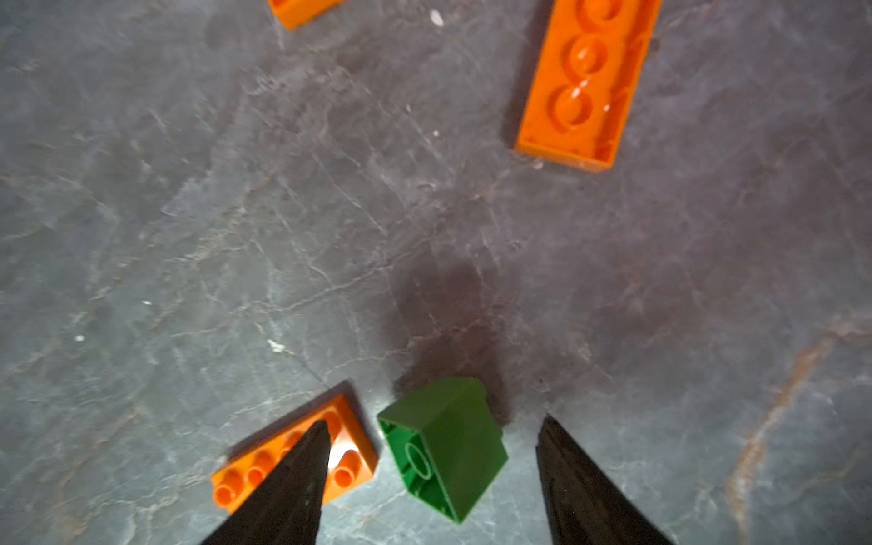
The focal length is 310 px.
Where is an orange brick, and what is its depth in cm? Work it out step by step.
Pixel: (597, 37)
Endpoints: (539, 62), (635, 88)
Apparent size = √((635 − 539)² + (88 − 62)²) = 99 px
Physical size ≈ 3.1 cm
Depth = focal length × physical size ÷ apparent size = 310 × 3.1 ÷ 99 = 9.7 cm
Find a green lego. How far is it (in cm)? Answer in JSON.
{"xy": [443, 434], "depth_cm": 10.0}
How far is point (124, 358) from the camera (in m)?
0.138
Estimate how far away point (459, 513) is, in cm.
9.8
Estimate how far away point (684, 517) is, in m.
0.120
